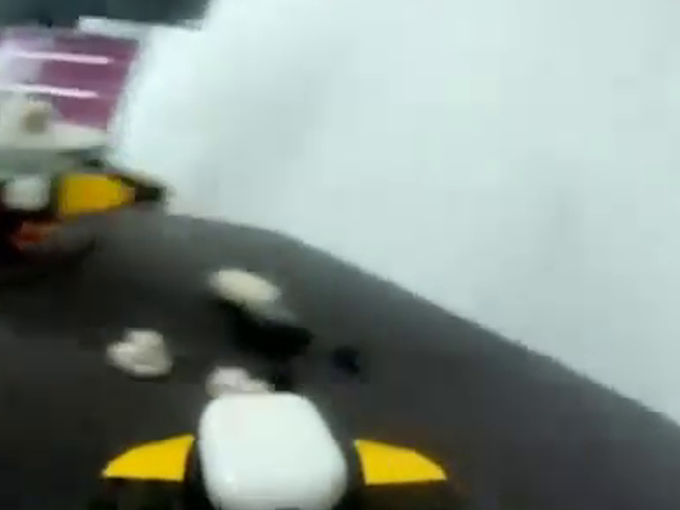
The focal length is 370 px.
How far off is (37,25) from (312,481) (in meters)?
0.926

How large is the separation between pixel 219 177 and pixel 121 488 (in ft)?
3.703

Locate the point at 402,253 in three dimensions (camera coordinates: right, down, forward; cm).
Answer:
(12.1, -0.4, 71.3)

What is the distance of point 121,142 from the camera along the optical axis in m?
1.722

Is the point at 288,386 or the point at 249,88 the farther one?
the point at 249,88

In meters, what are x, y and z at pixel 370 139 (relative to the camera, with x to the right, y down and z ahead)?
(0.071, -0.249, 0.773)

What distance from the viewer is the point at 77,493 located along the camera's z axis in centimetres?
8.6

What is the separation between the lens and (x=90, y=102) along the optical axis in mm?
559

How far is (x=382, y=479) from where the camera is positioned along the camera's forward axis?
0.083 m

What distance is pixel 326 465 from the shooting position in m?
0.089

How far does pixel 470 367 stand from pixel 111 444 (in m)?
0.345

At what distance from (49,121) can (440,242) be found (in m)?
0.617

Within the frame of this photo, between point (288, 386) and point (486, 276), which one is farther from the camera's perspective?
point (486, 276)

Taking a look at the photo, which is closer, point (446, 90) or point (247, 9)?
point (446, 90)

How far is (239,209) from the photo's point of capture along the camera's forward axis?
1038mm

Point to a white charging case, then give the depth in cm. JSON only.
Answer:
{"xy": [270, 456], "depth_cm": 8.9}

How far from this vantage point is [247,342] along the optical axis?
0.868 ft

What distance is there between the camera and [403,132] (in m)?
0.722
